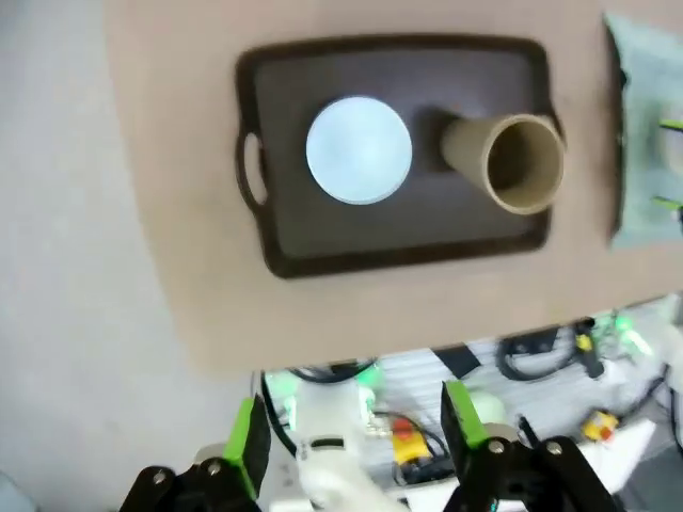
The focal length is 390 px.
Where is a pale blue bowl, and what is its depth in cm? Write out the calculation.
Location: (359, 146)
Edge pixels: (359, 97), (359, 204)
Apparent size = 204 − 97 = 107 px
Physical size ≈ 11.8 cm
Distance from the camera = focal length × physical size ÷ apparent size = 390 × 11.8 ÷ 107 = 43.0 cm
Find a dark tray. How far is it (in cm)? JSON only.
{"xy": [434, 79], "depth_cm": 42.7}
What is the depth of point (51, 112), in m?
1.140
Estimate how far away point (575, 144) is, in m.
0.466
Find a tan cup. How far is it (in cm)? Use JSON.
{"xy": [510, 155], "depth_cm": 40.1}
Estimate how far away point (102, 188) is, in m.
1.284
